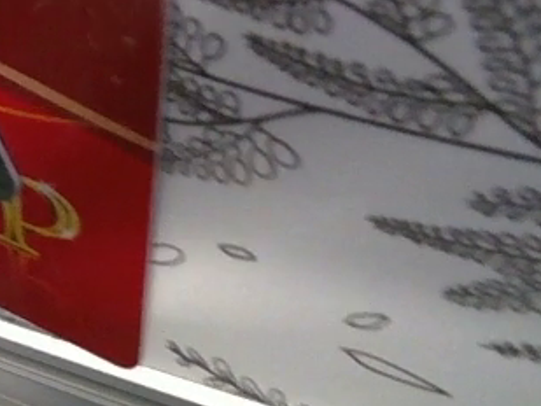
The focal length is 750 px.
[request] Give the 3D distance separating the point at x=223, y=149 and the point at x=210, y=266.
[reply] 1.4 cm
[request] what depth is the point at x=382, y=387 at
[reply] 7.3 cm
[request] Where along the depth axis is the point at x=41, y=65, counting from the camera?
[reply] 6.3 cm
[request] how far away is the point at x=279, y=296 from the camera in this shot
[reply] 7.0 cm
